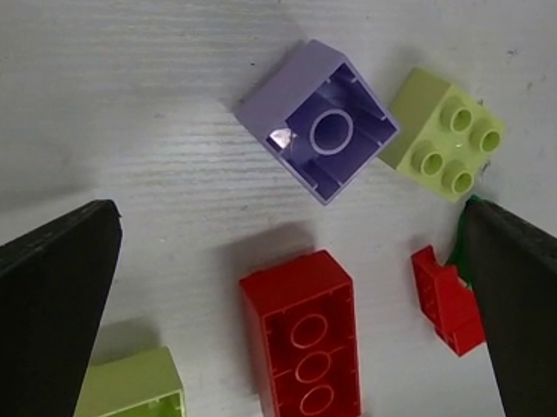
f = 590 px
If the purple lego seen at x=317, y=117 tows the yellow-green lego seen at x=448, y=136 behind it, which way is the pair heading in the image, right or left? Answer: Left.
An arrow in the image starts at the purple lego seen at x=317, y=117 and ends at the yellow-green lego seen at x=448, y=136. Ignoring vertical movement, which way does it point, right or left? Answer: Right.
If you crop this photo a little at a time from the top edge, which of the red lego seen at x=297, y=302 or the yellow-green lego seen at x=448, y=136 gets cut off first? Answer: The yellow-green lego.
